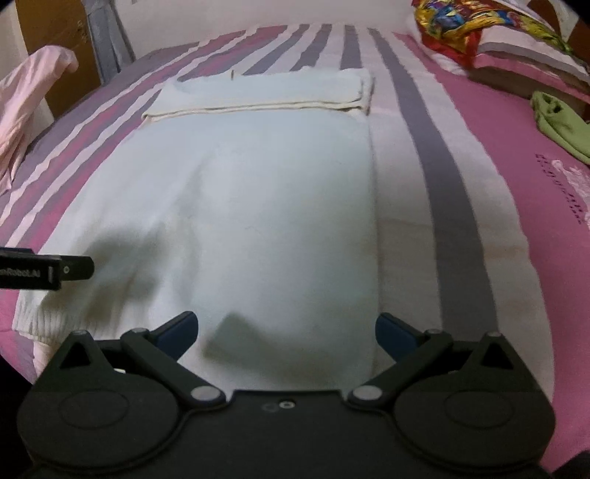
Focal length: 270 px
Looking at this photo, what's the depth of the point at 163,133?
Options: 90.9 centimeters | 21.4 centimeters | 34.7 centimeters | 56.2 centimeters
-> 34.7 centimeters
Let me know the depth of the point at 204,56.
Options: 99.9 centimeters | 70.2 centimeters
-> 70.2 centimeters
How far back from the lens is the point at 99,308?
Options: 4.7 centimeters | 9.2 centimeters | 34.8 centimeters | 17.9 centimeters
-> 17.9 centimeters
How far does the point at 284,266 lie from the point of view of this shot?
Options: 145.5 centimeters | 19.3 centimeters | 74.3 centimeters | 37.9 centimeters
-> 19.3 centimeters
